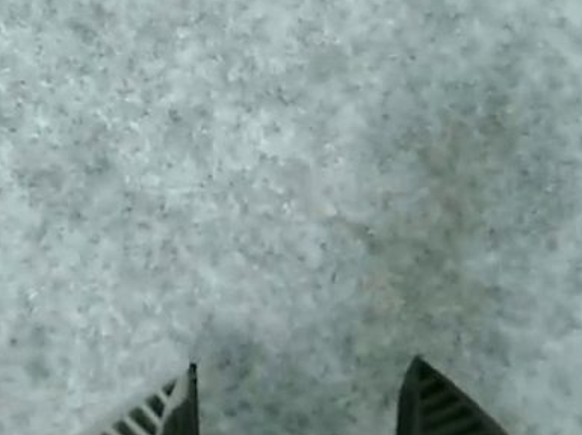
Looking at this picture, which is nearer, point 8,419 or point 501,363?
point 8,419

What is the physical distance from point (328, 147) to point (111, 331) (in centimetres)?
6.1

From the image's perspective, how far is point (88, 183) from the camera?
139 mm

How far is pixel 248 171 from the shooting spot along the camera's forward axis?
14.7 centimetres

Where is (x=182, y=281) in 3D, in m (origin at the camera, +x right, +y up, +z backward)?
(-0.023, -0.013, -0.141)

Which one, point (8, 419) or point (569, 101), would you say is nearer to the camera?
point (8, 419)

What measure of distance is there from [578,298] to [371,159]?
61 millimetres

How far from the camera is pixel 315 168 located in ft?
0.49

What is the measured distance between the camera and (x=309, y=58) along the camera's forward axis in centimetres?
15.2

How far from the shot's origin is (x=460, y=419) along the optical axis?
0.348 ft

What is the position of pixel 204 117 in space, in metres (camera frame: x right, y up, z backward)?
(-0.018, 0.021, -0.146)

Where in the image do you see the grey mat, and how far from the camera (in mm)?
[230, 91], 147 mm

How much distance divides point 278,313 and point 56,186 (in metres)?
0.05

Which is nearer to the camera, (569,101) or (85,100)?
(85,100)

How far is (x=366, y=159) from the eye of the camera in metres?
0.15

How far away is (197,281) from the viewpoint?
0.14 metres

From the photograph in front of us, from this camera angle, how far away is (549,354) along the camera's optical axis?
16.2 cm
